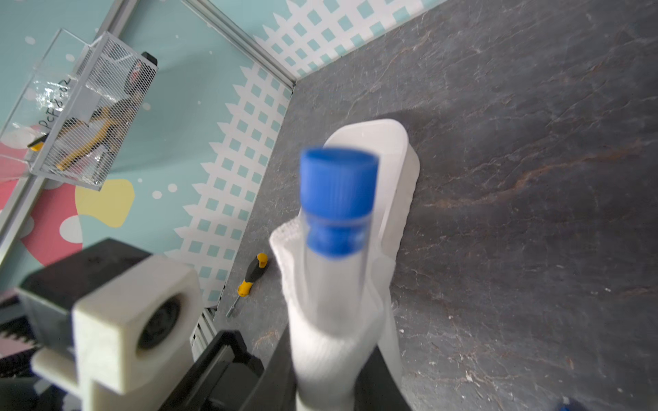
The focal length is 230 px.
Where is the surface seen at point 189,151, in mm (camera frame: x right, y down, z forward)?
(-368, -121, 632)

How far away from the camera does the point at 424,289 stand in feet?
0.889

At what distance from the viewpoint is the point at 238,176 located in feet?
2.366

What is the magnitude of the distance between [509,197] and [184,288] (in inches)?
11.60

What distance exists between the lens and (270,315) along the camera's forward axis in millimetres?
457

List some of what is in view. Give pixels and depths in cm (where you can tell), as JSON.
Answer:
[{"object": "white cloth", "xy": [331, 331]}, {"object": "yellow-handled screwdriver", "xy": [251, 274], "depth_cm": 51.0}, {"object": "white tray", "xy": [398, 177], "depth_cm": 26.9}]

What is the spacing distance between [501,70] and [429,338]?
1.030 feet

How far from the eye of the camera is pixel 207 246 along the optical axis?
679 mm

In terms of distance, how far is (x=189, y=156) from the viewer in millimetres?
631

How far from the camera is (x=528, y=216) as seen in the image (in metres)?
0.226

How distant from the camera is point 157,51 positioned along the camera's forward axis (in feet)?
1.867

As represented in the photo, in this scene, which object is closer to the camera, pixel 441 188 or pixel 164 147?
pixel 441 188

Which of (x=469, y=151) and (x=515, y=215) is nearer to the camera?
(x=515, y=215)

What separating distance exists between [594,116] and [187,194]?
2.491 ft

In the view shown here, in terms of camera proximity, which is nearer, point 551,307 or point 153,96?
point 551,307

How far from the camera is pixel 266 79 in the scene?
758 millimetres

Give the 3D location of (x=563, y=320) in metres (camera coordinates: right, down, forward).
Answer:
(0.198, 0.093, 0.189)

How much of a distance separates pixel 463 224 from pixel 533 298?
85 millimetres
